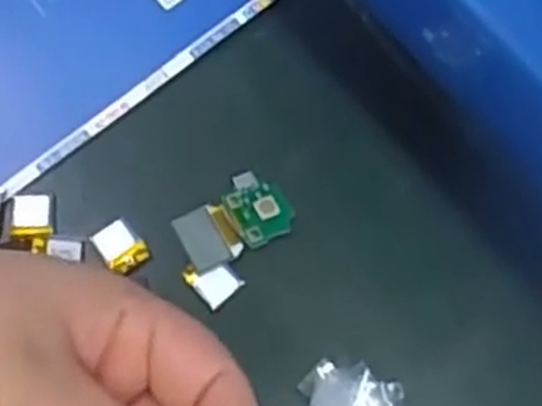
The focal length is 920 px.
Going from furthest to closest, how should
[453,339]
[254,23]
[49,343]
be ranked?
[254,23]
[453,339]
[49,343]

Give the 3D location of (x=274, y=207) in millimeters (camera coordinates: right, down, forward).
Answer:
(1, 1, 316)

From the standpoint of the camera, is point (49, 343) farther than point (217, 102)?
No

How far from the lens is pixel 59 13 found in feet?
1.099

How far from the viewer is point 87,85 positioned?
0.324 meters

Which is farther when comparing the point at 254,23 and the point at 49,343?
the point at 254,23

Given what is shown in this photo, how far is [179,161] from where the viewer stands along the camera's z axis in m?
0.319

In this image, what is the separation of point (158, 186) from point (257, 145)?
3.8cm

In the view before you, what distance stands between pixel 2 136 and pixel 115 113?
1.58 inches

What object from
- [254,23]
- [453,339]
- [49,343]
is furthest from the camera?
[254,23]

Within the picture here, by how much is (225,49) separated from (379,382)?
0.428 ft

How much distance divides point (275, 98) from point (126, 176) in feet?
0.200

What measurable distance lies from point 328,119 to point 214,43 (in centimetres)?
5.0

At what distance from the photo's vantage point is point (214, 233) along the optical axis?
0.313 m

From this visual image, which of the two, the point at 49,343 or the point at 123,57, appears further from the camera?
the point at 123,57

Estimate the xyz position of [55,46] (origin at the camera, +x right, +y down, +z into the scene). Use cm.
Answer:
(-7.9, -5.7, 33.1)

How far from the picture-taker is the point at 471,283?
0.311 m

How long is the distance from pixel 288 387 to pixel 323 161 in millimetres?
80

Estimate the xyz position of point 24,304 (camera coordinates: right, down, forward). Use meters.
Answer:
(-0.062, 0.026, 0.230)

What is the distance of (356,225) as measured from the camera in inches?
12.61

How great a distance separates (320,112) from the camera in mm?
332

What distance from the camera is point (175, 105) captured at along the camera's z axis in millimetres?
327

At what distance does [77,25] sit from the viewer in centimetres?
33.3
